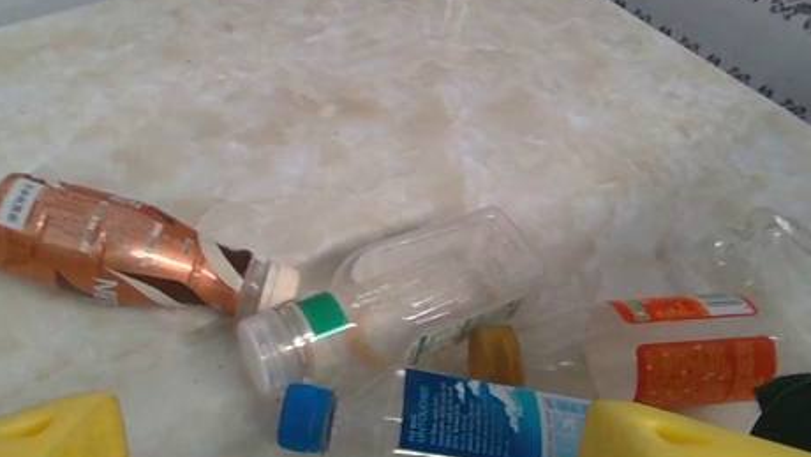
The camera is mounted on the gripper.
- L/R offset from the gripper to the brown bottle at pixel (x=104, y=249) (centimeters): left: 12.6
- forward reach from the fingertips to the brown bottle at pixel (x=104, y=249) (centimeters): 22.9
